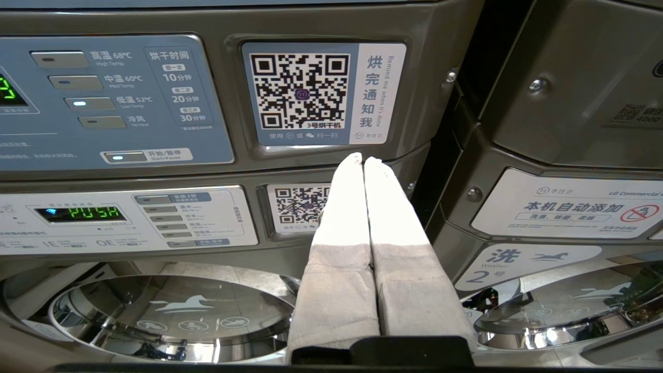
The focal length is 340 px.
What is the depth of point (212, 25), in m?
0.185
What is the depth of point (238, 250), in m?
0.374
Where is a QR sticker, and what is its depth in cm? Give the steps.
Location: (300, 79)
Edge pixels: (255, 91), (347, 91)
Span in pixels = 347 − 255 = 92 px
True span ≈ 6.1 cm
Depth = focal length × true span / span in pixels = 340 × 6.1 / 92 = 22.5 cm
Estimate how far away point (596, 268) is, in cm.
47.9
